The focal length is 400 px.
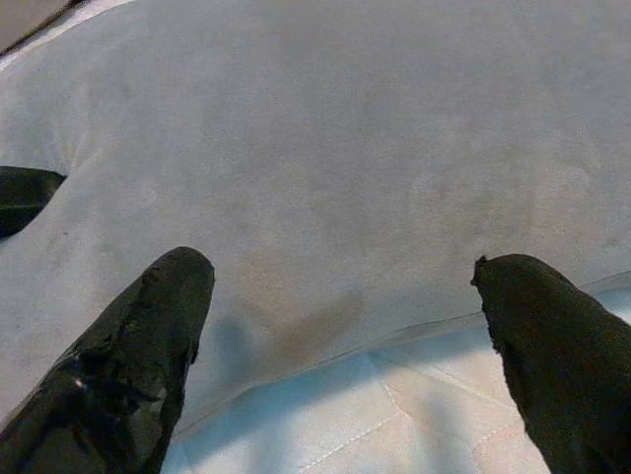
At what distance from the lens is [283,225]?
0.505 ft

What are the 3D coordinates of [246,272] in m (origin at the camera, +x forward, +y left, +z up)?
(0.149, 0.026, -0.014)

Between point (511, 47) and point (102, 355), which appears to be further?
point (511, 47)

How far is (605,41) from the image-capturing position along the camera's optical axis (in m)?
0.16

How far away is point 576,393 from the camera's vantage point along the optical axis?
0.07 m

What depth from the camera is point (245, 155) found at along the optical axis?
0.17m

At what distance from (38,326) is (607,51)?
24.9cm

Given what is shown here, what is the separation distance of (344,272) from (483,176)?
0.07 metres

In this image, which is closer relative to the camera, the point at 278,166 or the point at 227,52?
the point at 278,166

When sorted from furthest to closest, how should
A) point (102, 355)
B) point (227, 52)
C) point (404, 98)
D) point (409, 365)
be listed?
point (409, 365) > point (227, 52) > point (404, 98) > point (102, 355)

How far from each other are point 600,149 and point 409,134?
78 millimetres

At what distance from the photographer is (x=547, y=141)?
0.16 metres

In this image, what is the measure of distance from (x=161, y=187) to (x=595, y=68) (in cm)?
18.4

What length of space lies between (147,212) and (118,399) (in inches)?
4.27

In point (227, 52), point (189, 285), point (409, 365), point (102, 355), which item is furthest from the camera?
point (409, 365)

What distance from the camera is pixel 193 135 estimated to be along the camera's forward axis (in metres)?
0.18

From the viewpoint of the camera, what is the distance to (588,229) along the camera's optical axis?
0.494 feet

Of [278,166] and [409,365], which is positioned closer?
[278,166]

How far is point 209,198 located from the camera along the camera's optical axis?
0.16 metres

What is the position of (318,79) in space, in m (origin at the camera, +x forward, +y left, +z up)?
(0.175, -0.001, 0.068)

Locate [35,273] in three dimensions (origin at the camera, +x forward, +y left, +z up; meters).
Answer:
(0.159, 0.112, -0.016)

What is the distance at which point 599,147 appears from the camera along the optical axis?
6.37 inches

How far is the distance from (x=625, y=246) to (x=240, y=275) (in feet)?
0.47
